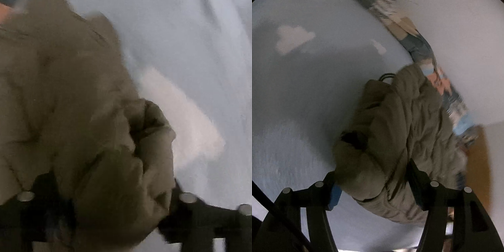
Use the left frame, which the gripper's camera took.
- camera-to-spot at pixel x=101, y=200 distance: 8.6 cm
- less depth (the spot at pixel x=205, y=251 vs the spot at pixel x=245, y=192): The spot at pixel x=205, y=251
- the spot at pixel x=235, y=39 camera range: 14.6 cm
- depth to the spot at pixel x=187, y=117: 16.6 cm
